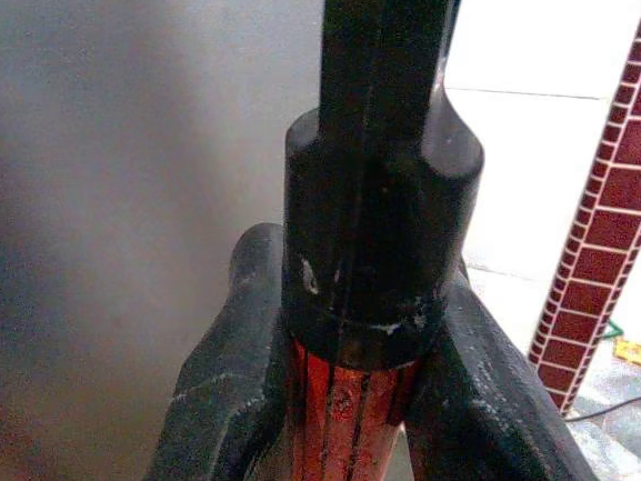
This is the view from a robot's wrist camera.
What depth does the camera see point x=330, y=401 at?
7 centimetres
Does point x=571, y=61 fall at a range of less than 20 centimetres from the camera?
No
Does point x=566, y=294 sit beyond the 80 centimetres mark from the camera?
No
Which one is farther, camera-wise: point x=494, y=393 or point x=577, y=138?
Point x=577, y=138
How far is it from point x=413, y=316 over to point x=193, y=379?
3 centimetres
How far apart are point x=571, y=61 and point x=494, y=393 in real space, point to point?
49 centimetres
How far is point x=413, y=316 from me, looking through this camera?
6 centimetres
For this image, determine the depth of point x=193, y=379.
6 centimetres
